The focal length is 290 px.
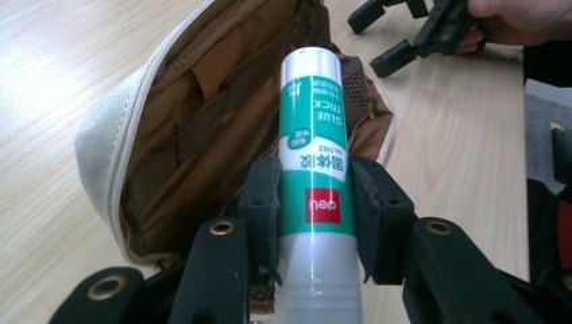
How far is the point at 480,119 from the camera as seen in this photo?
0.898ft

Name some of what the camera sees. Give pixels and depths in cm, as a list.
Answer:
- glue stick [315, 169]: 9.6 cm

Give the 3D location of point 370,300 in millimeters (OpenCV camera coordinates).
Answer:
(51, 84, 176)

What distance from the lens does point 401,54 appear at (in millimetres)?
275

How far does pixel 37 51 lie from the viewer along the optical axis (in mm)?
280

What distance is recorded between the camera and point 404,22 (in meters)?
0.37

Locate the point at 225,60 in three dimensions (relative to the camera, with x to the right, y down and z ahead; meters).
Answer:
(-0.030, -0.051, 0.146)

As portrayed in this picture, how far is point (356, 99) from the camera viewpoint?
231mm

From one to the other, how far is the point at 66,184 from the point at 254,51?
15.8 cm

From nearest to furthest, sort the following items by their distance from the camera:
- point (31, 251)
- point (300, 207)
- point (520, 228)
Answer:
point (300, 207) → point (31, 251) → point (520, 228)

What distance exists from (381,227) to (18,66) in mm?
345

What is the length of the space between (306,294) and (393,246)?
0.03m

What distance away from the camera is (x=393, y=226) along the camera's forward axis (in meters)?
0.07

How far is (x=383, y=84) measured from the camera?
0.29m

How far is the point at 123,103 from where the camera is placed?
10.3 centimetres

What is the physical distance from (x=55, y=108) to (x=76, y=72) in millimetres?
47

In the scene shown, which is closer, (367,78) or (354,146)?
(354,146)

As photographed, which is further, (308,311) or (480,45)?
(480,45)
